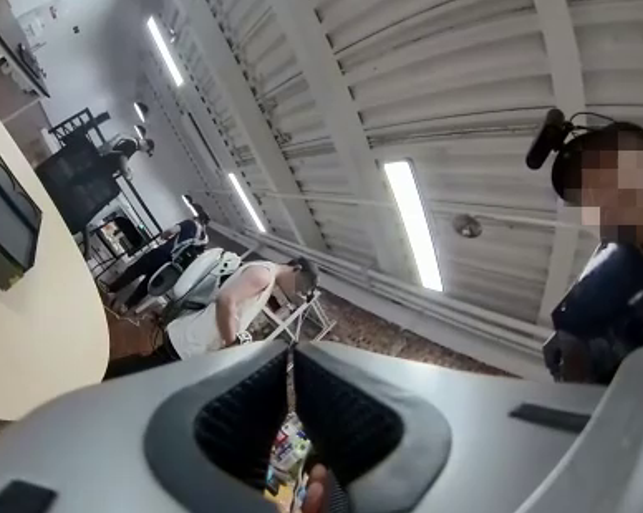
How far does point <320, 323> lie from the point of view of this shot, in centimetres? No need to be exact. 315 cm
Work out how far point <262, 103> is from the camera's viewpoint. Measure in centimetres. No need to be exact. 279 cm
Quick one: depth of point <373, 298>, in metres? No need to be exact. 3.33 m
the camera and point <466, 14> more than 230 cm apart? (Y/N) N
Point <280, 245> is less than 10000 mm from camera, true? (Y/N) Y
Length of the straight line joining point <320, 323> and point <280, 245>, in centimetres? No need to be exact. 178 cm
